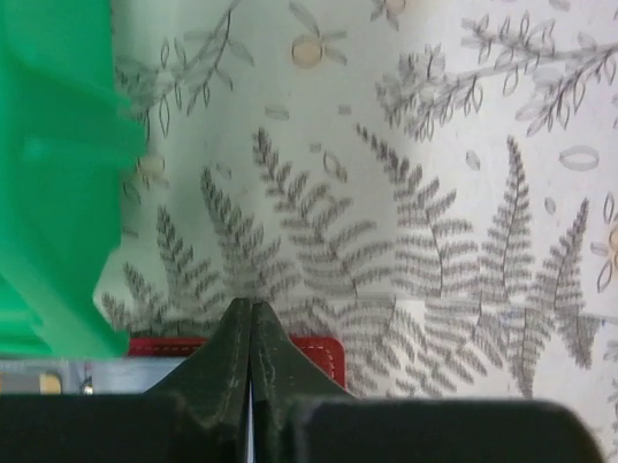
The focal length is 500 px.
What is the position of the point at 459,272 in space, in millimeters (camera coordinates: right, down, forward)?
(44, 12, 152)

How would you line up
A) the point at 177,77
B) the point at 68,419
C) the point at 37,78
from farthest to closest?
the point at 177,77
the point at 37,78
the point at 68,419

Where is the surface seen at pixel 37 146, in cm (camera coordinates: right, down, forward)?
(-4.4, -1.4, 7.6)

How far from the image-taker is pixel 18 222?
0.244 feet

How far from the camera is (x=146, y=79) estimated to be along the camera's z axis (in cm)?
14.4

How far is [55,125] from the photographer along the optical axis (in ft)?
0.273

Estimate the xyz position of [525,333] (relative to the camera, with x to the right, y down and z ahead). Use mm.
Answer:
(64, 31, 154)

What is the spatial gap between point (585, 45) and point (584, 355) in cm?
8.9

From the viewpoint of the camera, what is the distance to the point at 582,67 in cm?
14.8

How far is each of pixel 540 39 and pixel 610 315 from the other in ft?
0.269

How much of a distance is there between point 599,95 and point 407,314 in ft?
0.265

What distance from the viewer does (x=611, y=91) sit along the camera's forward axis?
0.149m

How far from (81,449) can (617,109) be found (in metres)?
0.163

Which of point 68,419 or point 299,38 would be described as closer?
point 68,419

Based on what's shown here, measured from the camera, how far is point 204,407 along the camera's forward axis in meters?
0.072

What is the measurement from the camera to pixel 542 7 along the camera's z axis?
146 mm

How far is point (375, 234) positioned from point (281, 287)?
32mm

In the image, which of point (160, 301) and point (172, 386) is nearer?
point (172, 386)

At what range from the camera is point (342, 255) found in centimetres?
15.1

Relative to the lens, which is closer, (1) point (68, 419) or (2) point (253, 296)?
(1) point (68, 419)

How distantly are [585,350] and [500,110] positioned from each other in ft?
0.248

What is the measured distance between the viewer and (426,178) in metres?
0.149

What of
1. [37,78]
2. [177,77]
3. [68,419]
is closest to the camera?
[68,419]
